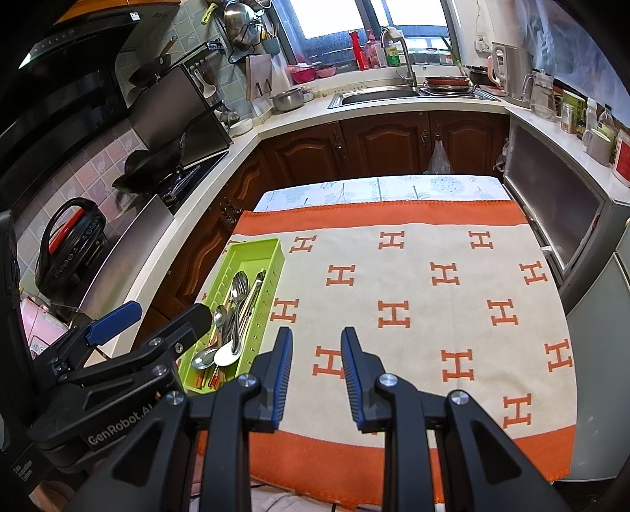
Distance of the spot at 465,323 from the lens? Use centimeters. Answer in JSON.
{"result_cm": 28.6}

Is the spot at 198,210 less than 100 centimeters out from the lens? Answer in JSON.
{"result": true}

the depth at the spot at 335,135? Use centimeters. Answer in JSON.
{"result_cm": 87.4}

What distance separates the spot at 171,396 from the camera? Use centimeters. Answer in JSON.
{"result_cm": 6.3}

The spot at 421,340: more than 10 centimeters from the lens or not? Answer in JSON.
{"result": true}

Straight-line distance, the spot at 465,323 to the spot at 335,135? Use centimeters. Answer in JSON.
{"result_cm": 87.0}

